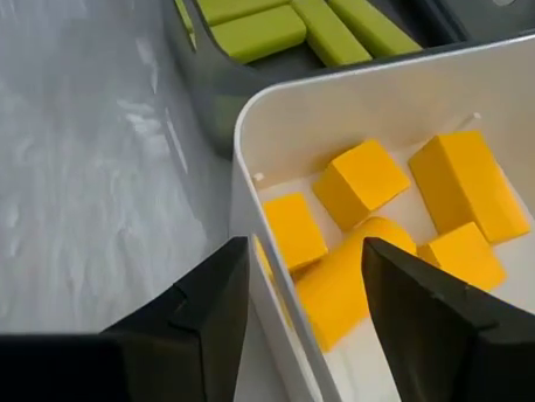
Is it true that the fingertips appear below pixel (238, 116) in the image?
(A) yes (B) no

(A) yes

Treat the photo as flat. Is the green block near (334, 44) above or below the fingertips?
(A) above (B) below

(A) above

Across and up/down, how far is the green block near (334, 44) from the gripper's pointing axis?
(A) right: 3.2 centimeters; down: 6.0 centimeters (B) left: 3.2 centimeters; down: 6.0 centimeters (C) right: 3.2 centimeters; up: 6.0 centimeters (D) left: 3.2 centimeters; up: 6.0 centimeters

(C) right: 3.2 centimeters; up: 6.0 centimeters

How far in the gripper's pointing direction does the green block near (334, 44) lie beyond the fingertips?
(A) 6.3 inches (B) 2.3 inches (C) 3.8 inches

(A) 6.3 inches

